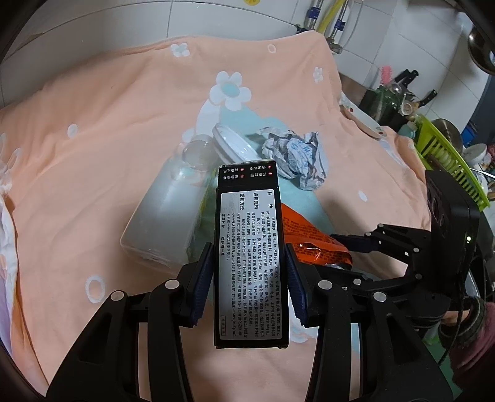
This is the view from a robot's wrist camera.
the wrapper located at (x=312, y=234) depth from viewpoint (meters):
0.17
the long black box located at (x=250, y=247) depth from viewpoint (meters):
0.11
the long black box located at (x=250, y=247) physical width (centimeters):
4
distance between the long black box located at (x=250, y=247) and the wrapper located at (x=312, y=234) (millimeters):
89
